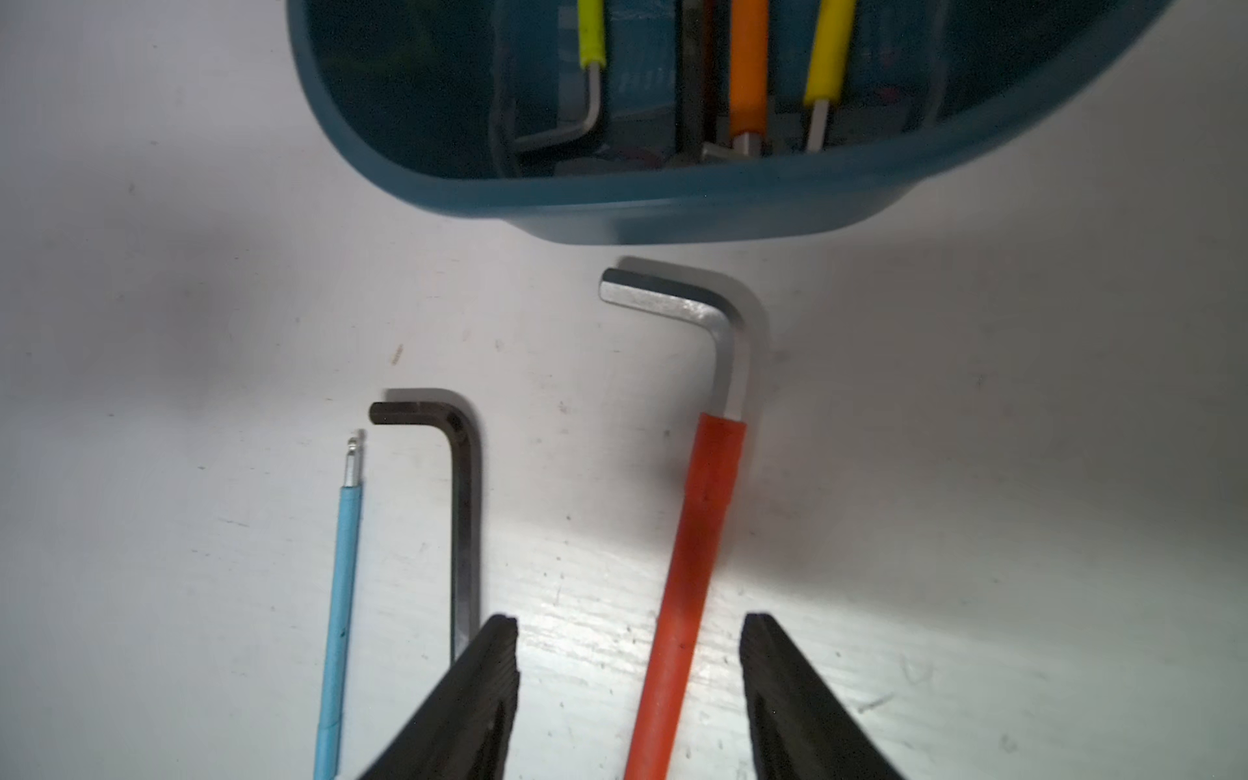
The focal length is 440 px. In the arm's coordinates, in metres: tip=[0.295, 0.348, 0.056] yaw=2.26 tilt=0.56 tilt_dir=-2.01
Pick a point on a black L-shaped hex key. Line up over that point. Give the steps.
Black L-shaped hex key: pixel (444, 415)
Where the gripper would land: (662, 565)
Offset right in the image ≈ -0.076 m
Offset up in the image ≈ 0.043 m
Image right, in the arm's axes = (cos(yaw), sin(yaw)) = (cos(2.26), sin(2.26)) = (-0.636, 0.772)
Image up, in the arm's axes = (-sin(yaw), cos(yaw)) = (-0.772, -0.636)
Move = offset right × image right + offset up × image up = -0.076 × (-0.636, 0.772) + 0.043 × (-0.772, -0.636) = (0.015, -0.086) m
Goal = tip + move = (0.295, 0.348) + (0.015, -0.086) = (0.310, 0.262) m
Distance to move = √(0.015² + (-0.086)²) = 0.087 m
Lined up already (within 0.02 m)? 0.087 ≥ 0.02, so no
